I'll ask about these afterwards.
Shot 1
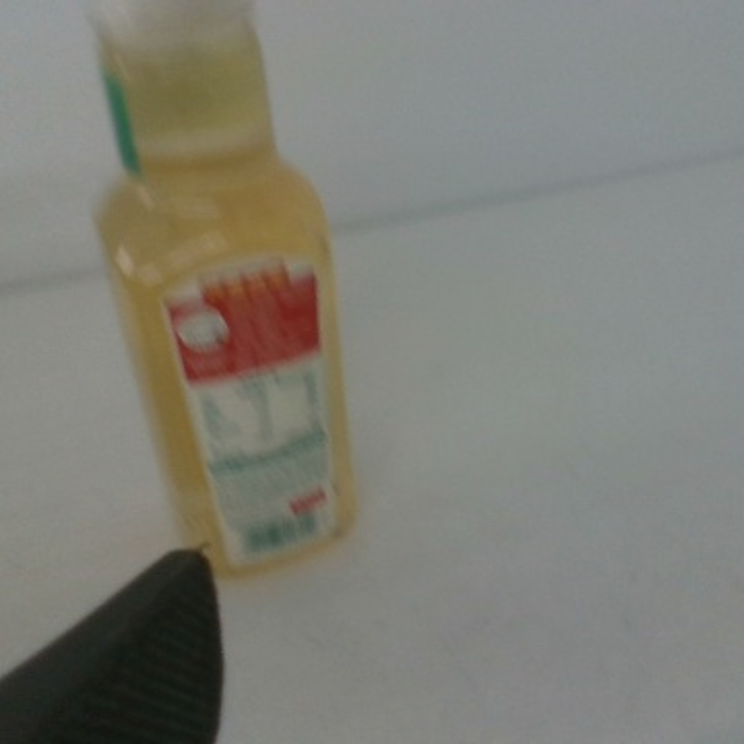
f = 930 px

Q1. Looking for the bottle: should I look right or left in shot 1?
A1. left

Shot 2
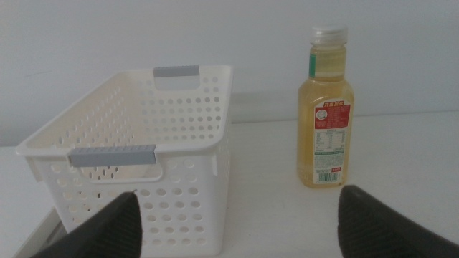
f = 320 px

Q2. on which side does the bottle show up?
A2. right

